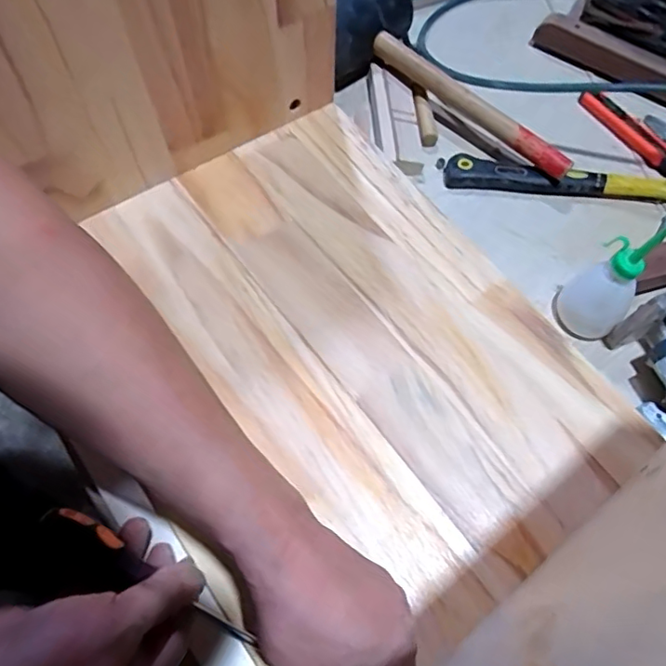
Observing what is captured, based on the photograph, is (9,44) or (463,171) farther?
(463,171)

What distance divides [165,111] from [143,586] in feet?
1.190

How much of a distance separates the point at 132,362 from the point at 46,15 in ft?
0.801

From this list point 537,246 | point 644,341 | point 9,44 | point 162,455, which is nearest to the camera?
point 162,455

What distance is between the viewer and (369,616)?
11.26 inches

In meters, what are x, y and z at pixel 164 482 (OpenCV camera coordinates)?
(-0.082, 0.075, 0.278)

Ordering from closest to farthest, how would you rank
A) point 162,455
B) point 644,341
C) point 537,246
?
1. point 162,455
2. point 644,341
3. point 537,246

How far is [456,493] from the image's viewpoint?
1.308 feet

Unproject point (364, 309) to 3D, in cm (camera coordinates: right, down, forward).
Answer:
(2.9, -2.0, 47.1)

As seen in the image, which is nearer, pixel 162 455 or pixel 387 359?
pixel 162 455

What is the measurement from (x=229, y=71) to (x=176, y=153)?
8.9cm

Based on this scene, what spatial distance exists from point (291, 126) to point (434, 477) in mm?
374

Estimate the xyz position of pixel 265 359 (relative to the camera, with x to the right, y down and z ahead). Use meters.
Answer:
(-0.053, 0.022, 0.449)

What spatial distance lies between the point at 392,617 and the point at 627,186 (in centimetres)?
52.9

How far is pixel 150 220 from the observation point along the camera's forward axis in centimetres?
50.7

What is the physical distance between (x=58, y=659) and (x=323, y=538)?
138mm

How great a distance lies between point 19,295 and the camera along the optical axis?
25.9cm

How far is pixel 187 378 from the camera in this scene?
292mm

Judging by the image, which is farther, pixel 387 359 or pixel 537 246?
pixel 537 246

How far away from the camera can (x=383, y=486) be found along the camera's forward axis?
0.402 metres

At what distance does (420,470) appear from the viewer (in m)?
0.408

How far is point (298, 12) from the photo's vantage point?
1.523ft

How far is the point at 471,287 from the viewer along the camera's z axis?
18.99 inches
